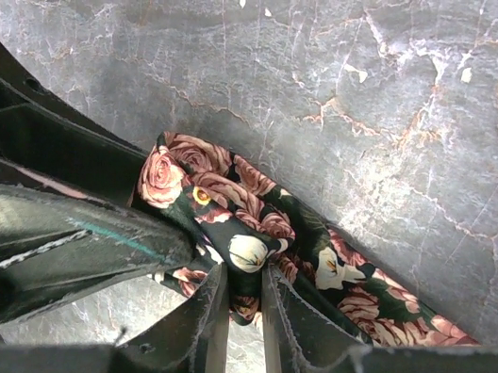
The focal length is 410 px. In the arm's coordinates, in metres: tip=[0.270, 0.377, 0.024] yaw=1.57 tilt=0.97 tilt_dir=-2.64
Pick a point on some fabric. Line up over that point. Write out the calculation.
Fabric: pixel (250, 225)
Spot straight below the gripper: (245, 273)
Gap right in the picture ≈ 0.008 m
Gap up in the picture ≈ 0.018 m
Picture right, in the arm's axes = (cos(yaw), sin(yaw)) = (cos(1.57), sin(1.57)) = (0.001, 1.000)
Picture up, in the arm's axes = (-sin(yaw), cos(yaw)) = (-1.000, 0.001)
Move = gap right × picture right + gap up × picture up = 0.008 × (0.001, 1.000) + 0.018 × (-1.000, 0.001) = (-0.018, 0.008) m
Target = tip + move = (0.270, 0.377) + (-0.018, 0.008) = (0.252, 0.385) m
Distance to move = √((-0.018)² + 0.008²) = 0.01970 m
Lined up before moving (within 0.02 m)? 0.01970 < 0.02, so yes
